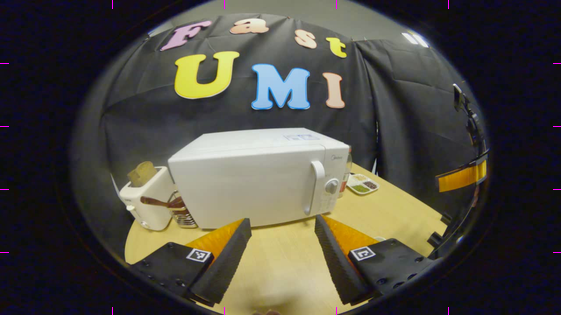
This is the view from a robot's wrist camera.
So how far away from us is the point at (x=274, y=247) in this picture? 31.3 cm from the camera.
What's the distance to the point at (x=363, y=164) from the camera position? About 108.1 cm.
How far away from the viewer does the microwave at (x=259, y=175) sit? It's roughly 30.2 cm from the lens.
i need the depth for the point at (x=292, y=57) Around 65.7 cm.
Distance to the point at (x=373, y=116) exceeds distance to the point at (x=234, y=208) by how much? The point at (x=373, y=116) is farther by 62.0 cm.
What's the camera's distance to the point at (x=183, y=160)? It's about 24.4 cm away.
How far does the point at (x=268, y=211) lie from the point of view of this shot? Roughly 35.3 cm.
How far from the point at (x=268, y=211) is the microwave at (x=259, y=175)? The distance is about 13.1 cm.
